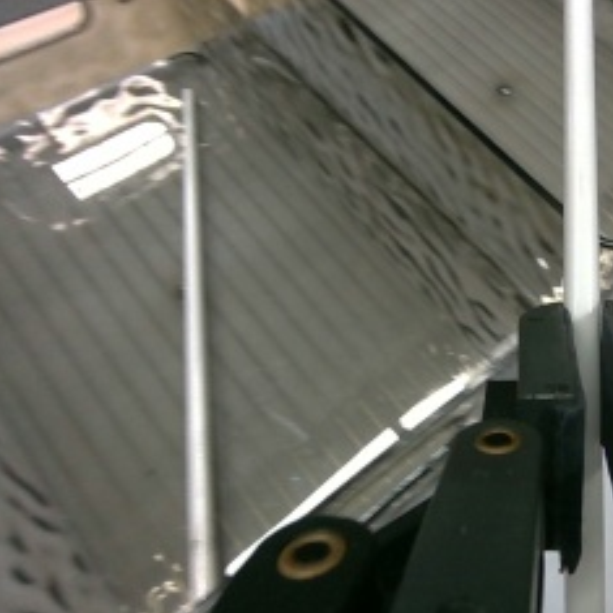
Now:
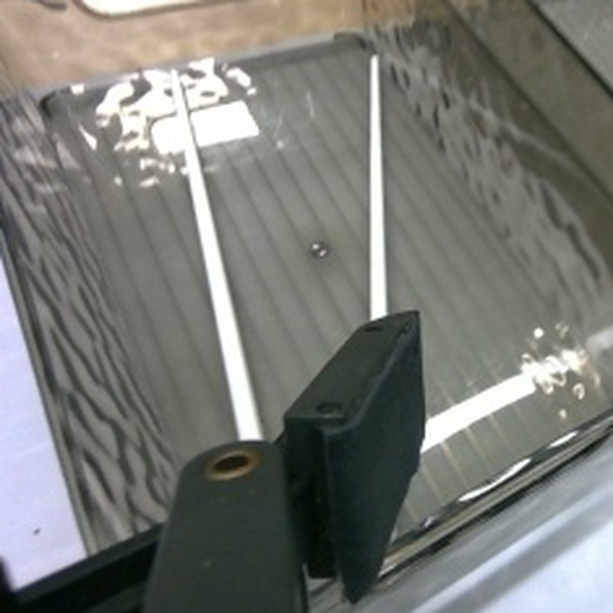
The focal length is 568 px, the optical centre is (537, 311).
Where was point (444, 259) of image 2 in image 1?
[314, 272]
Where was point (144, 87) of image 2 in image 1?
out of view
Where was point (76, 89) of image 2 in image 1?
out of view
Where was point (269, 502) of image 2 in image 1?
on the gripper
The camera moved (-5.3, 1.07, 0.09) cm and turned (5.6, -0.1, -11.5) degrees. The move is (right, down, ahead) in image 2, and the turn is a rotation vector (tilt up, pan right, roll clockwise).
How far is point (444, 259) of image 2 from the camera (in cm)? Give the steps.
Same point in image 1: (314, 272)
Lens distortion: small
Corrected for the turn = (314, 272) rotated by (-5.6, 0.1, 11.5) degrees = (323, 284)
Shift in x = 323 - 444 = -121 px
Pixels from centre = 323 - 537 = -214 px
Depth = (focal length * move right - pixels from centre * move ahead) / shift = (568 * (-5.3) - (-214) * 0.09) / (-121) = (-3010.4 - (-19.26)) / (-121) = -2991.14 / (-121) = 24.7 cm
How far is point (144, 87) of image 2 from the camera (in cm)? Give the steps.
Same point in image 1: out of view, so can't triangulate
Depth by eye ~ 26.2 cm
